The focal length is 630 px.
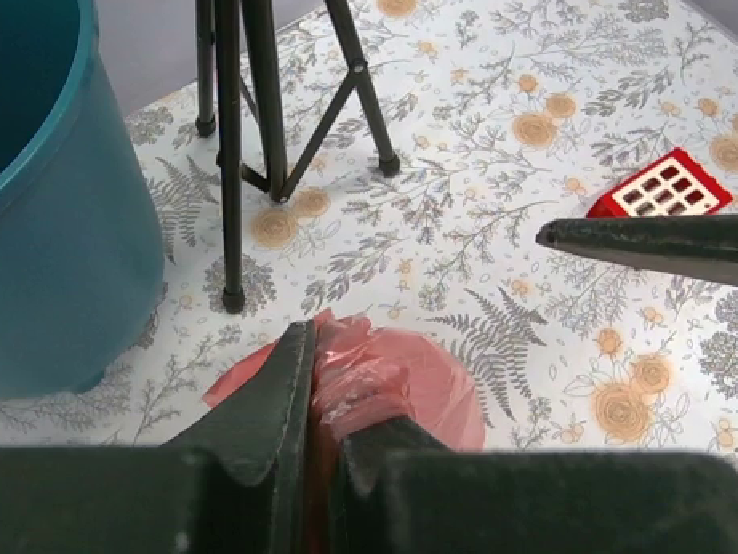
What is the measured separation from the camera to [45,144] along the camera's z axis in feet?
0.795

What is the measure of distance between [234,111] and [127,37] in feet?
0.813

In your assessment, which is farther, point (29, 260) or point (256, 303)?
point (256, 303)

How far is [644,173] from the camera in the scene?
1.793 feet

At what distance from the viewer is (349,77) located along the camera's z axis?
16.69 inches

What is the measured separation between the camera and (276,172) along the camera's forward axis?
1.649 feet

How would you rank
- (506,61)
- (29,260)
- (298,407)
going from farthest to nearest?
(506,61)
(29,260)
(298,407)

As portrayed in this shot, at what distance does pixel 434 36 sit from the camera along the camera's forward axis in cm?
64.0

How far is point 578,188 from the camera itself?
0.576 metres

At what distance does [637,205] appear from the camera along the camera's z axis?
533 mm

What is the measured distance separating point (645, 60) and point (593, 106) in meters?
0.087

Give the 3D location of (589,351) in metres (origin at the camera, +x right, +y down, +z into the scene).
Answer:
(0.175, 0.059, 0.514)

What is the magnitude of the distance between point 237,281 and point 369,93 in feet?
0.558

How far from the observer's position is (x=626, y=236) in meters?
0.126

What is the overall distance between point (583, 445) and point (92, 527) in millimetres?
497

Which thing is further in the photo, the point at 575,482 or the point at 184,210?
the point at 184,210

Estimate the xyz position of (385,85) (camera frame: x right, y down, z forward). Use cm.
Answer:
(1.5, -18.6, 61.0)

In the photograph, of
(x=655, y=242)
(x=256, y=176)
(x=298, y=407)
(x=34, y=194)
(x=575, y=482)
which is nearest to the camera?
(x=575, y=482)

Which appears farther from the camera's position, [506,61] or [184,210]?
[506,61]

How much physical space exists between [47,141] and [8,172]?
2.0 centimetres

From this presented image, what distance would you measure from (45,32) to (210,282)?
0.227m

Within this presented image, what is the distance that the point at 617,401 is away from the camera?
1.637ft

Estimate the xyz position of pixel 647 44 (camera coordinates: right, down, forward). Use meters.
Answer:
(0.282, -0.237, 0.652)
